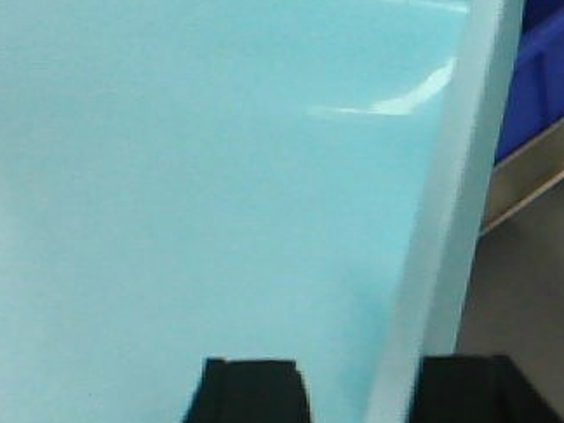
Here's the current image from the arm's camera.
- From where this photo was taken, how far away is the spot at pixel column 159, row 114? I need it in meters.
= 0.222
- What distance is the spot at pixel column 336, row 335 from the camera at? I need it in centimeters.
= 20.1
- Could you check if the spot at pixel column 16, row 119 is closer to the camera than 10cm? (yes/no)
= no
